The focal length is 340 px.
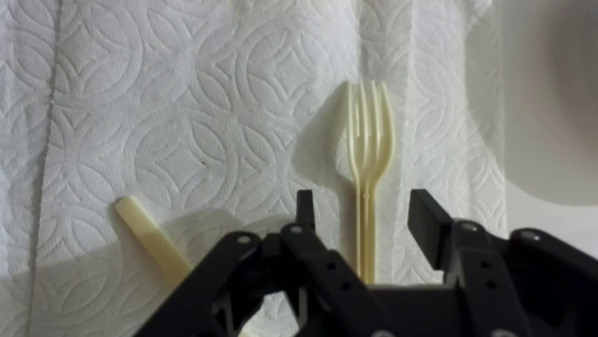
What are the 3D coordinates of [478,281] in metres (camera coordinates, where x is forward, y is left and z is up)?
(0.089, -0.046, -0.029)

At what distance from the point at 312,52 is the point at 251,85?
0.127ft

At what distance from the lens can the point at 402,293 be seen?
0.095m

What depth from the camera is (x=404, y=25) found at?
19.6 centimetres

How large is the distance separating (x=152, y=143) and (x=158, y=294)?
78 millimetres

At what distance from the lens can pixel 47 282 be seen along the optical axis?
170 mm

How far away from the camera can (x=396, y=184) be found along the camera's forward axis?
0.192 metres

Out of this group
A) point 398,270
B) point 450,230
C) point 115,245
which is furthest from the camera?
point 398,270

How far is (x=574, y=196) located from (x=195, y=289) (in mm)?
232

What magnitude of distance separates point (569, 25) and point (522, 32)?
3.4cm

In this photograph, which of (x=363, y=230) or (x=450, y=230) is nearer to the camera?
(x=450, y=230)

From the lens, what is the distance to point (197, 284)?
95 millimetres

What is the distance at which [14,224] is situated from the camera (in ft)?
0.555

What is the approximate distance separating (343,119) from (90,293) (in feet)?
0.520

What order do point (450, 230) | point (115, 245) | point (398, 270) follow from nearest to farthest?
1. point (450, 230)
2. point (115, 245)
3. point (398, 270)

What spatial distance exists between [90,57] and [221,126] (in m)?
0.073

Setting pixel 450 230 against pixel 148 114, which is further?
pixel 148 114

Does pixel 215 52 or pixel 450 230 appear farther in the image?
pixel 215 52

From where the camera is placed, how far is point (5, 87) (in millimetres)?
169

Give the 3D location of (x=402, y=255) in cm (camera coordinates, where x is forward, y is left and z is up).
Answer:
(19.5, -5.7, -4.8)

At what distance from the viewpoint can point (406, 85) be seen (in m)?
0.195

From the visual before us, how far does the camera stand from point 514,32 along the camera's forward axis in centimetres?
20.9

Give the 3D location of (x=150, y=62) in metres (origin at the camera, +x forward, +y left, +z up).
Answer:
(0.178, 0.079, 0.056)
